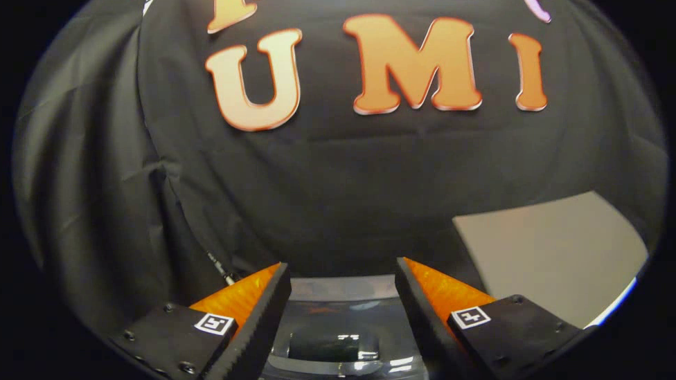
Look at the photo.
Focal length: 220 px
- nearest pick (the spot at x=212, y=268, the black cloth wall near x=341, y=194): The black cloth wall near x=341, y=194
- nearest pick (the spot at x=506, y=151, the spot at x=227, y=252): The spot at x=506, y=151
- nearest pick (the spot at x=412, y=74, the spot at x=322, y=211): The spot at x=412, y=74
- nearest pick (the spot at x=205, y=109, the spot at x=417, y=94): The spot at x=417, y=94
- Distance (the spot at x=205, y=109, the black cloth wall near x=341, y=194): 54 centimetres
